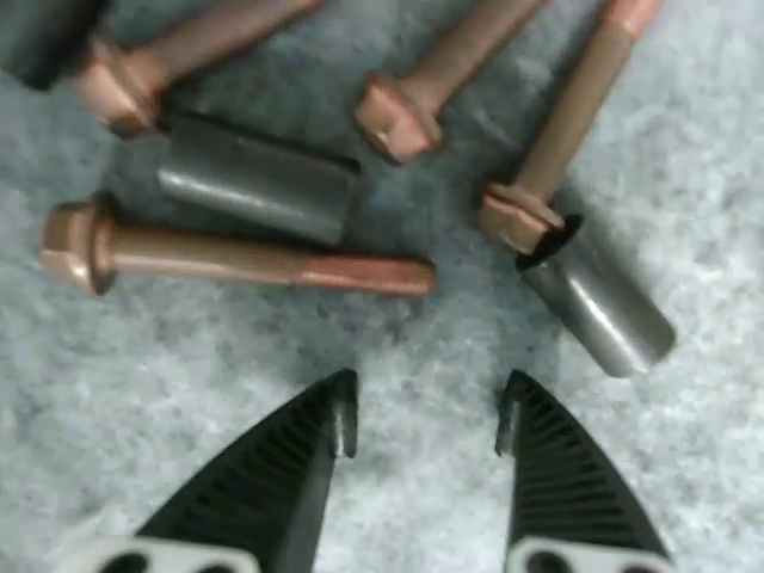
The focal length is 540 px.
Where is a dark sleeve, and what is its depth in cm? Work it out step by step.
Position in the image: (259, 179)
Endpoints: (166, 150), (351, 206)
Size in the image = √((351 − 166)² + (206 − 150)²) = 193 px
True size ≈ 3.6 cm
Distance = focal length × true size ÷ size in the image = 540 × 3.6 ÷ 193 = 10.1 cm
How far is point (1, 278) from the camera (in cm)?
11.4
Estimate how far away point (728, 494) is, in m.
0.144
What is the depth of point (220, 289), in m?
0.119
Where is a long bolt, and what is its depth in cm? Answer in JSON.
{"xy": [228, 253], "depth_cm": 11.0}
